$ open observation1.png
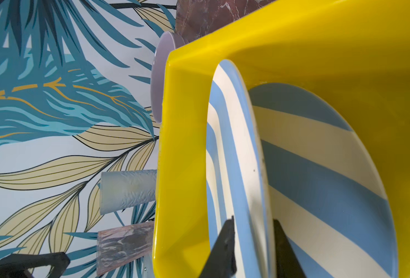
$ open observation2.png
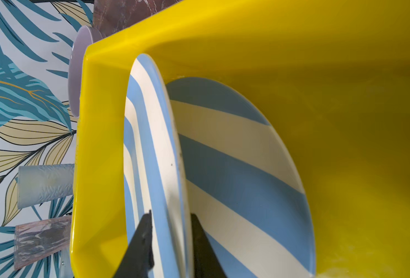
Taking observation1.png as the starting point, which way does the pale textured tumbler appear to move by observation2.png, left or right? left
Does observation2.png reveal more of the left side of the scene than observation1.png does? no
